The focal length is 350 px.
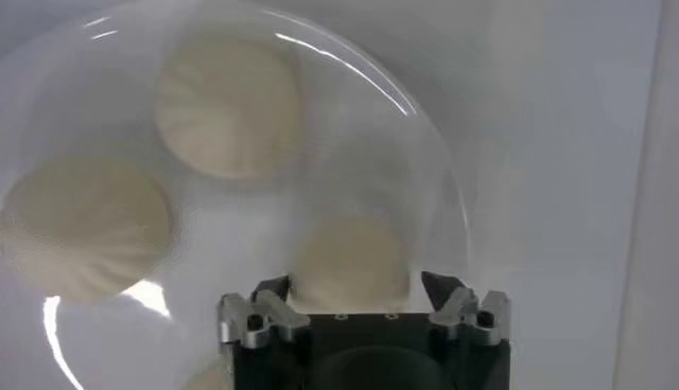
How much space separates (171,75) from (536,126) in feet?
0.819

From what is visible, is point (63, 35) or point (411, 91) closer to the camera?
point (63, 35)

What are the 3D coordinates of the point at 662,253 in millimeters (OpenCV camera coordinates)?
(250, 41, 270)

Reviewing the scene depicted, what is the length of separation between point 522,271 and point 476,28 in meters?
0.183

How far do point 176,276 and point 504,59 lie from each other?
10.51 inches

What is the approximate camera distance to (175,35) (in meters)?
0.191

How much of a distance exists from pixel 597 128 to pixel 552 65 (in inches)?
2.47

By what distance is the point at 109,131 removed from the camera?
19.5 cm

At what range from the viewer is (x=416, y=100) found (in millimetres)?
241

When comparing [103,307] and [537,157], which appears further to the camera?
[537,157]

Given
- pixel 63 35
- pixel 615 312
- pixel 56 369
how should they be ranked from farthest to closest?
pixel 615 312, pixel 56 369, pixel 63 35

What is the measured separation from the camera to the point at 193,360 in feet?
0.718

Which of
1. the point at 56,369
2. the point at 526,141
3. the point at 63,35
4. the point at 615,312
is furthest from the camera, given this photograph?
the point at 615,312

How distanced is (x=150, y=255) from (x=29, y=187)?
0.230 ft

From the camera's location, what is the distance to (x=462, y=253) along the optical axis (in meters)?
0.237

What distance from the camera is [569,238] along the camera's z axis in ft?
0.893

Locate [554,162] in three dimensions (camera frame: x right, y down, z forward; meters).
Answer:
(0.162, -0.030, 0.265)

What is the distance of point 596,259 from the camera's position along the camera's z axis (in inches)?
10.95

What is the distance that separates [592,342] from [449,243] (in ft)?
0.548

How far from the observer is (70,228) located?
190 millimetres

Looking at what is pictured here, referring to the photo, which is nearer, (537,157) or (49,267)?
(49,267)

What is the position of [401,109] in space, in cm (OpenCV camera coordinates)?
(3.7, -5.7, 21.7)

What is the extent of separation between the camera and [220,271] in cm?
21.7
